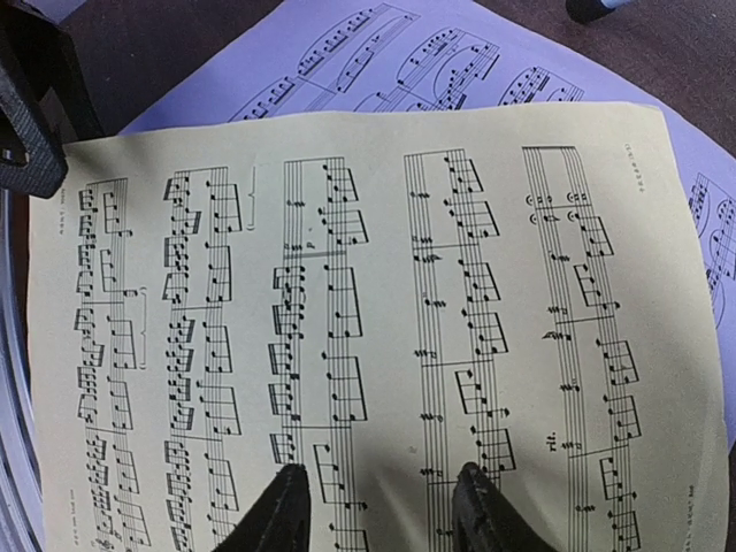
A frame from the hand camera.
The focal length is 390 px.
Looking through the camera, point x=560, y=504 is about 103mm away.
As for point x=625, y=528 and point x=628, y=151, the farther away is point x=628, y=151.
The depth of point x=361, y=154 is 148mm.
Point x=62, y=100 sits 130mm from the camera.
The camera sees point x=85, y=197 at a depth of 145mm.
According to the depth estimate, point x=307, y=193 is 145mm from the camera.
